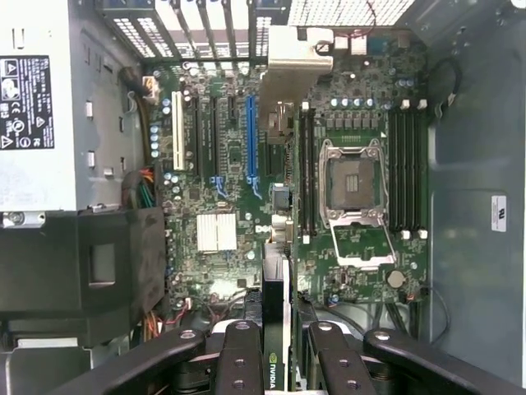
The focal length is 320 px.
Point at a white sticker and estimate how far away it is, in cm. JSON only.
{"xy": [498, 212], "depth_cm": 27.3}
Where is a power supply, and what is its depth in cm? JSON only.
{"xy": [40, 123], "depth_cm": 22.3}
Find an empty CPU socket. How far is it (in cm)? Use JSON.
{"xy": [353, 188], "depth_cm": 37.6}
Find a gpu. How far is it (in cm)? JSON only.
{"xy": [277, 325], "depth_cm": 12.8}
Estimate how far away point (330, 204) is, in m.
0.375
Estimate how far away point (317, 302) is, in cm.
38.2
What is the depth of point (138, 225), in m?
0.278
